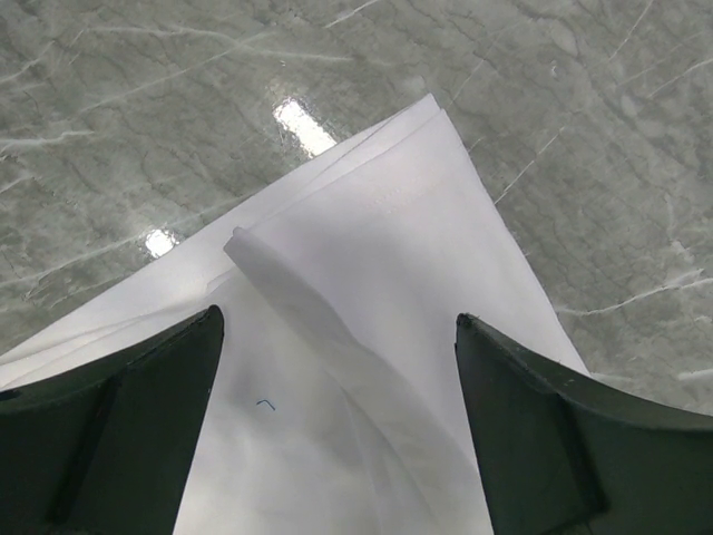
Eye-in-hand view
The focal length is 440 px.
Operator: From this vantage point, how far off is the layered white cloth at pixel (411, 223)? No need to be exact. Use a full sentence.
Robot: From the lens, the layered white cloth at pixel (411, 223) is about 178 mm away.
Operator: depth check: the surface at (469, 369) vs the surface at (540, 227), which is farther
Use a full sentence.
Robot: Depth comparison of the surface at (469, 369) and the surface at (540, 227): the farther is the surface at (540, 227).
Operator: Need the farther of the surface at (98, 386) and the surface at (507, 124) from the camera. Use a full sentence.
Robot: Of the two, the surface at (98, 386) and the surface at (507, 124), the farther is the surface at (507, 124).
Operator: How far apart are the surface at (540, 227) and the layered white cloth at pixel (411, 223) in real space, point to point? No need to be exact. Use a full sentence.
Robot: The distance of the surface at (540, 227) from the layered white cloth at pixel (411, 223) is about 56 mm.
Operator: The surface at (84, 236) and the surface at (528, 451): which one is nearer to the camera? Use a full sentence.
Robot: In the comparison between the surface at (84, 236) and the surface at (528, 451), the closer to the camera is the surface at (528, 451).
